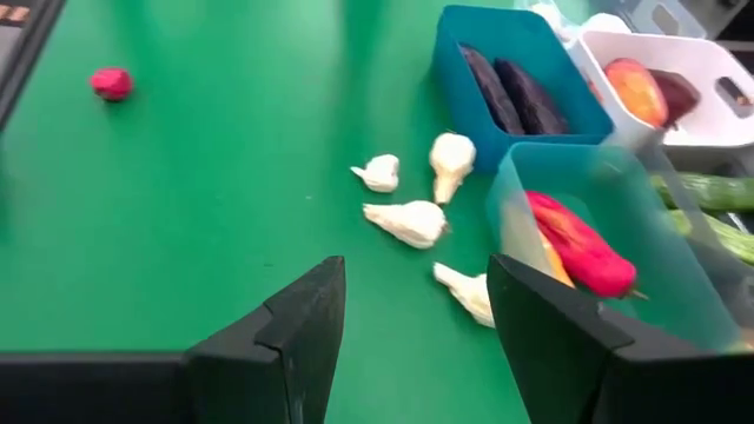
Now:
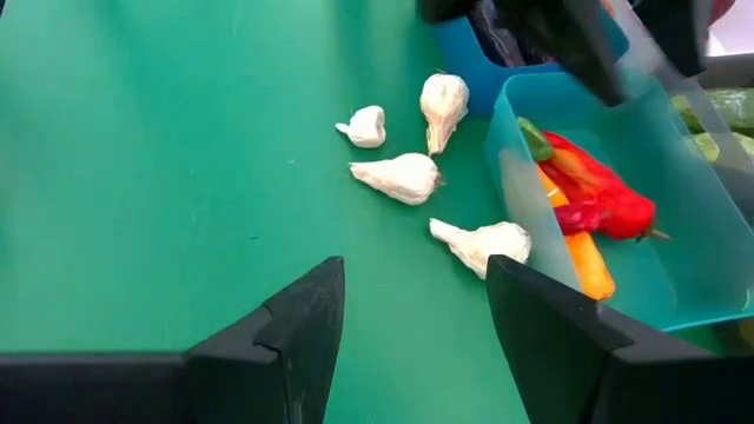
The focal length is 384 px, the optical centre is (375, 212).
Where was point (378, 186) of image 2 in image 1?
[389, 228]
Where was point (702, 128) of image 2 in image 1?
[676, 206]
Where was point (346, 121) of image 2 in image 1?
[362, 166]
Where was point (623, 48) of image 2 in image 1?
[609, 130]
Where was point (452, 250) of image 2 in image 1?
[454, 293]
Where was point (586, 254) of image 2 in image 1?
hidden
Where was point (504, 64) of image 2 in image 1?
[507, 131]
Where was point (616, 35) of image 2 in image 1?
[603, 119]
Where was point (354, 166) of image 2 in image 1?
[367, 207]
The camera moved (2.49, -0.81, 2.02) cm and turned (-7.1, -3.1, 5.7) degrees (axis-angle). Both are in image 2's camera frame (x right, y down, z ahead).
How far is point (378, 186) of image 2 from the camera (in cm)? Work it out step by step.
In image 1: (389, 228)
Lens distortion: small
With the camera's turn undone = (389, 228) rotated by (7.1, 3.1, -5.7) degrees = (409, 178)
Parallax in x = 409 − 378 = 31 px
Pixels from centre = 409 − 375 = 34 px
Depth = (focal length × move right − pixels from centre × move ahead) ÷ parallax = (384 × 2.49 − 34 × 2.02) ÷ 31 = (956.16 − 68.68) ÷ 31 = 887.48 ÷ 31 = 28.6 cm
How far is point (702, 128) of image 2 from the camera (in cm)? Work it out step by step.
In image 1: (676, 206)
Lens distortion: small
With the camera's turn undone = (676, 206) rotated by (7.1, 3.1, -5.7) degrees = (711, 124)
Parallax in x = 711 − 702 = 9 px, too small to triangulate
Depth ≈ 27.0 cm
